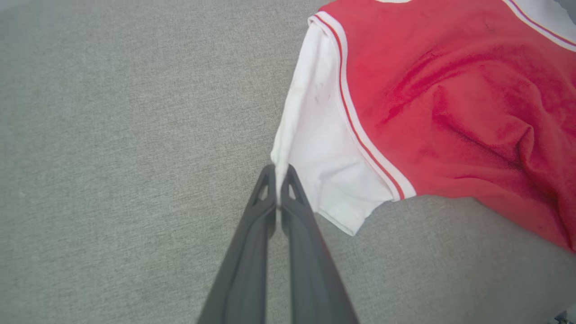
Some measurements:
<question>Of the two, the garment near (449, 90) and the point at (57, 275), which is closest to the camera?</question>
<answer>point at (57, 275)</answer>
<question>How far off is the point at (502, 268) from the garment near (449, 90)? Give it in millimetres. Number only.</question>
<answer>164</answer>
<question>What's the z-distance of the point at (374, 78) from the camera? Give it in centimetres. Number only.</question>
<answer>20.1</answer>
